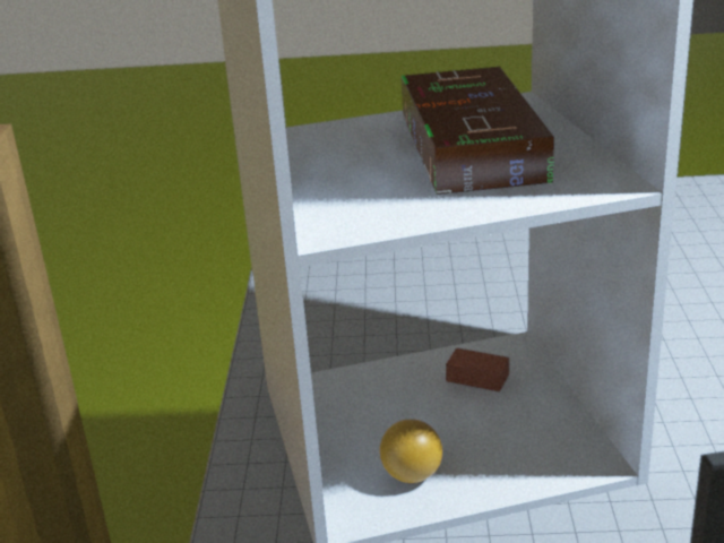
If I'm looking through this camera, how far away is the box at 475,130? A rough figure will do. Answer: 81 cm, roughly.
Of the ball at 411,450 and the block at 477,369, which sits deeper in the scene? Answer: Looks like the block.
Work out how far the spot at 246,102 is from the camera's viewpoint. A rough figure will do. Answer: Roughly 80 cm.
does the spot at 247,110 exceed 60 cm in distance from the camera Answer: yes
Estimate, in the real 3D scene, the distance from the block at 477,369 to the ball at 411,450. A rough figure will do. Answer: Somewhere around 17 cm.
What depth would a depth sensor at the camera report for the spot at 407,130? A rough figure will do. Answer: The depth is 93 cm.
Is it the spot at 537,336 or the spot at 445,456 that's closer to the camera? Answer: Pretty sure it's the spot at 445,456.
